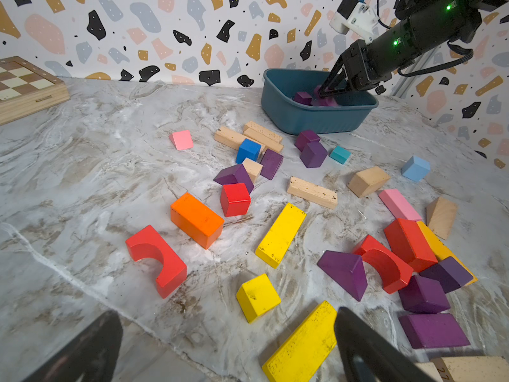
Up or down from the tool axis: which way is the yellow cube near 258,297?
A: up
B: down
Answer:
B
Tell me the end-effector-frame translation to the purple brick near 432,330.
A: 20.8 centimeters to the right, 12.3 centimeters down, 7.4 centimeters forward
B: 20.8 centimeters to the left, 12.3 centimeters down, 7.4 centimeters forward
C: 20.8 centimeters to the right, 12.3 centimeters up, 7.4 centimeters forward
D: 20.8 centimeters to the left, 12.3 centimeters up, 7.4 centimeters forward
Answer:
A
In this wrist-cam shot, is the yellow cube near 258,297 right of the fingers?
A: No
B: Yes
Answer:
B
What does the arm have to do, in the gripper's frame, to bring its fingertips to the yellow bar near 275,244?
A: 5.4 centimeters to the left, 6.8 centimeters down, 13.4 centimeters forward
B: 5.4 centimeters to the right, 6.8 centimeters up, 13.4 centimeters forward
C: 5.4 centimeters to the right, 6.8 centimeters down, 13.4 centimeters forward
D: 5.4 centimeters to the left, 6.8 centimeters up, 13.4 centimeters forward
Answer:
C
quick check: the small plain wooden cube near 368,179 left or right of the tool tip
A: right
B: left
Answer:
A
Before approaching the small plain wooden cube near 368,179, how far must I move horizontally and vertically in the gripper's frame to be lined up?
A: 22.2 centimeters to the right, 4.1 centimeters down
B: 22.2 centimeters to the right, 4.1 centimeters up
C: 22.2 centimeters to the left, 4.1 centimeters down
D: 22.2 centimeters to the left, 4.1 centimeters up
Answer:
A
